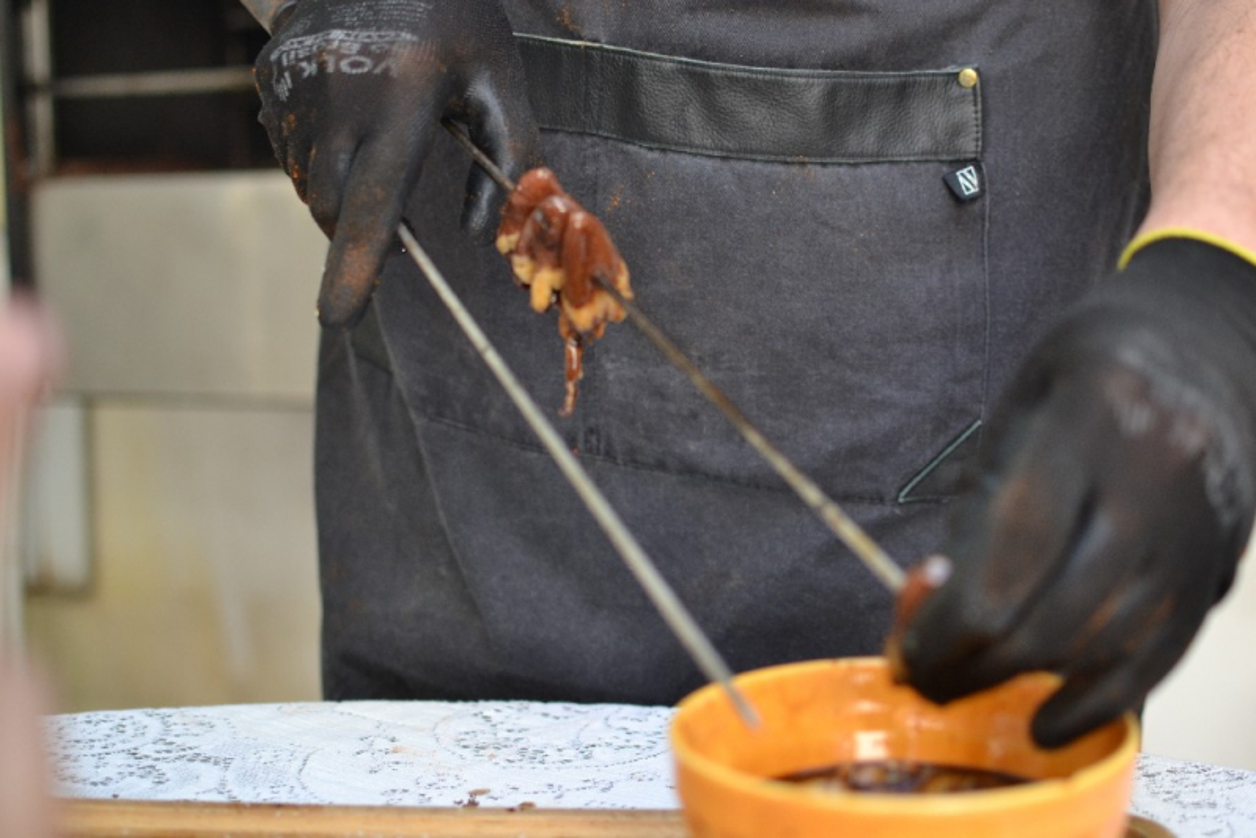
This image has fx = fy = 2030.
Depth to the food chunk on skewer near x=563, y=266, please. Answer in inches. Number only.
Answer: 35.2
Determine the distance from the orange ceramic bowl near x=892, y=730 to the metal skewer near x=587, y=492. Answer in inches. Number only.
Answer: 5.8
farther from camera: the point at x=775, y=514 than the point at x=989, y=598? Reply YES or NO.
Answer: YES
Distance of the orange ceramic bowl from the lens, in inches? Number only.
Answer: 30.3
How far away from the viewer does the metal skewer near x=587, y=492 sit, in inches? Number only.
Answer: 29.5
distance from camera to the point at x=414, y=14, in inches? Number only.
Answer: 37.0
Is the gap between the camera and the point at x=991, y=308 smaller than 90 inches? Reply YES or NO.
Answer: YES
